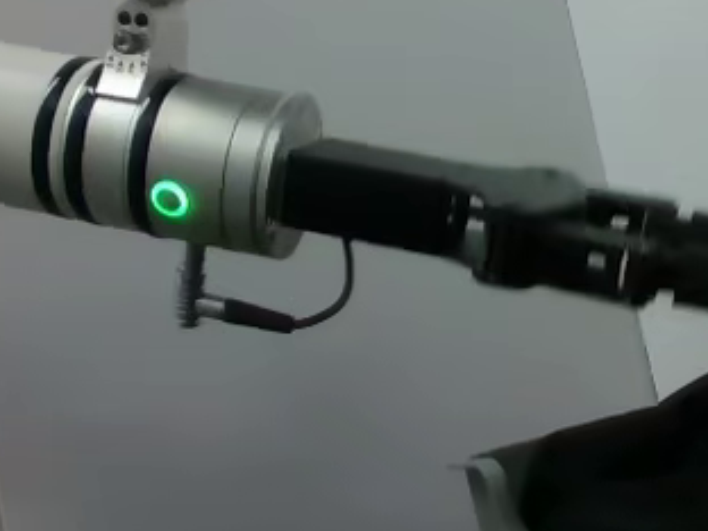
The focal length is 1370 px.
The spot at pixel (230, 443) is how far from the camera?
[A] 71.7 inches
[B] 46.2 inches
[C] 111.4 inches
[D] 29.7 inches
D
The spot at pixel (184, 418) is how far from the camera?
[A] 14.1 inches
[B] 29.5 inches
B
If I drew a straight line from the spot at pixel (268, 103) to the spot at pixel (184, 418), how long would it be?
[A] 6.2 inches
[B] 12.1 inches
B
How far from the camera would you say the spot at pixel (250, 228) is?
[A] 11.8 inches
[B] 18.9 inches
B
